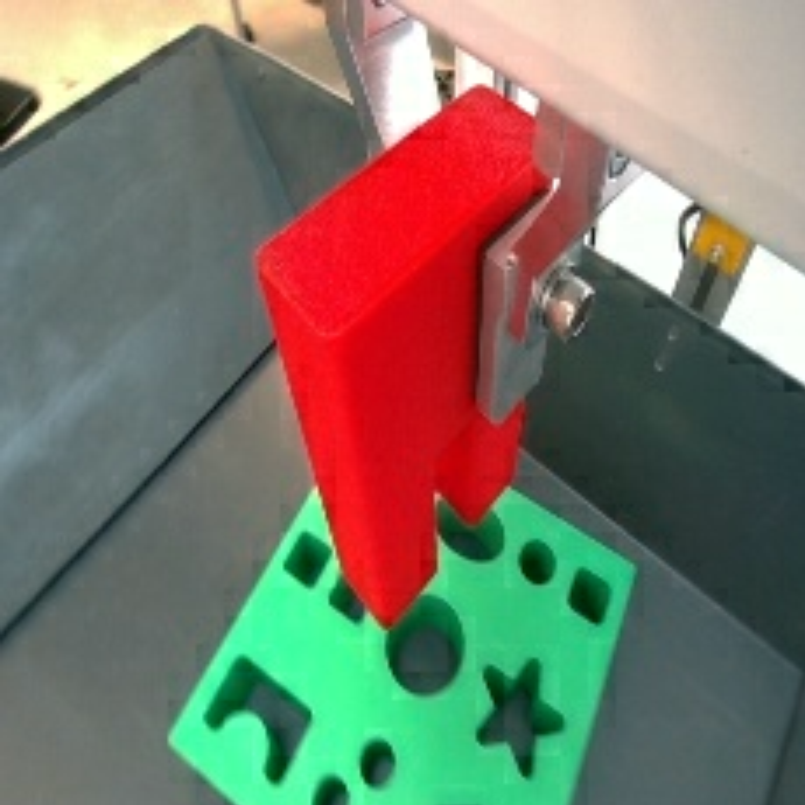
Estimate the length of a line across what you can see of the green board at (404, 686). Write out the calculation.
Real size ≈ 23.8 cm
Edges: (228, 637), (585, 738)
Apparent size = sqrt((585 - 228)^2 + (738 - 637)^2) = 371 px
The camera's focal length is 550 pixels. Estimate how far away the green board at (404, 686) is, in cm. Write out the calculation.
Distance from the camera = focal length * real size / apparent size = 550 * 23.8 / 371 = 35.3 cm
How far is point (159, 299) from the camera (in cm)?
47.6
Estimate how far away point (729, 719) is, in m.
0.40
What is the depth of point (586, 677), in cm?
35.7
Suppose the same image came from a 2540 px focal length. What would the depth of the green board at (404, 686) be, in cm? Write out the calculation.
Distance from the camera = focal length * real size / apparent size = 2540 * 23.8 / 371 = 162.9 cm
